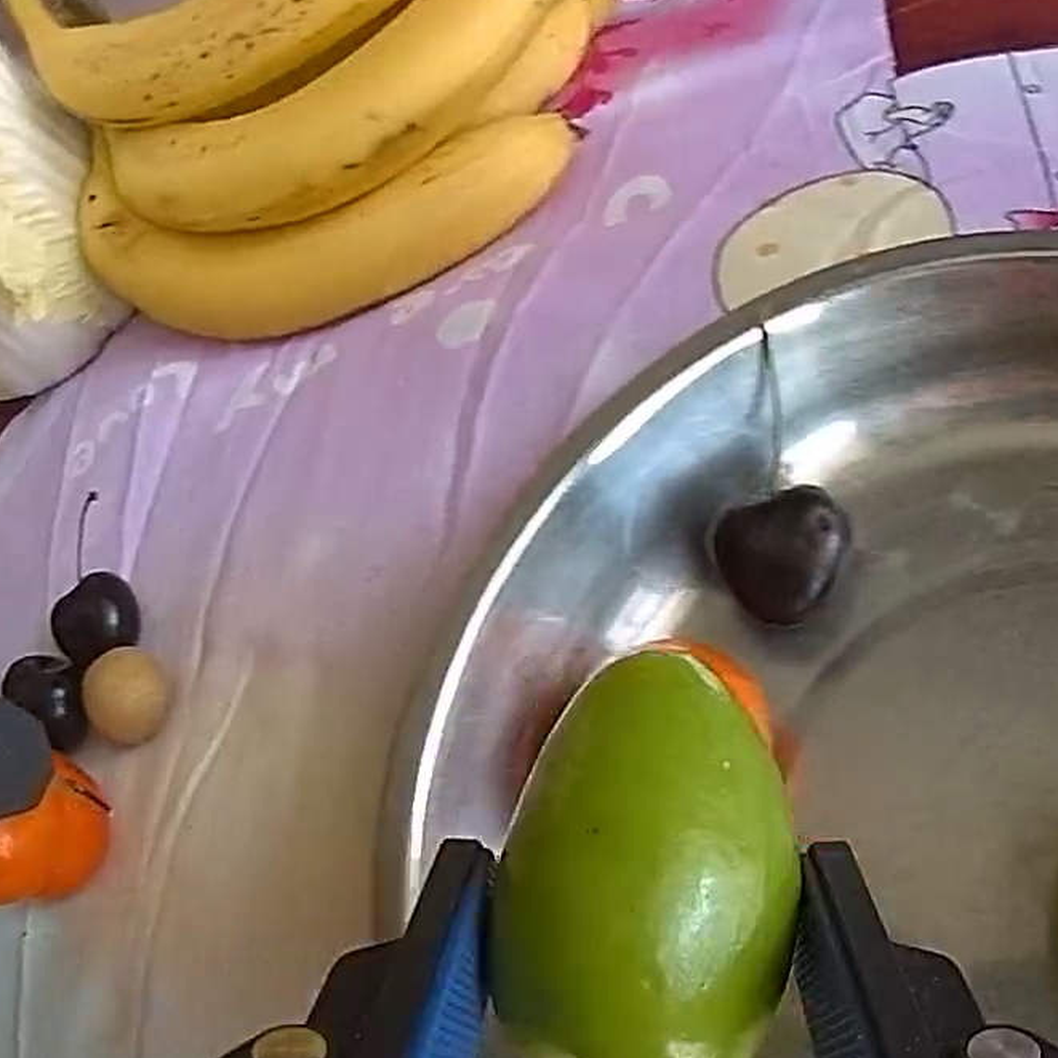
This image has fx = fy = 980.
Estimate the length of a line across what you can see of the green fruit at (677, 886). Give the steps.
True size ≈ 3.5 cm
Opposite edges: (507, 830), (795, 926)
Apparent size = √((795 − 507)² + (926 − 830)²) = 304 px
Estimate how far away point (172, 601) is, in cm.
26.1
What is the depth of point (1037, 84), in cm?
24.2
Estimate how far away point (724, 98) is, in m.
0.278
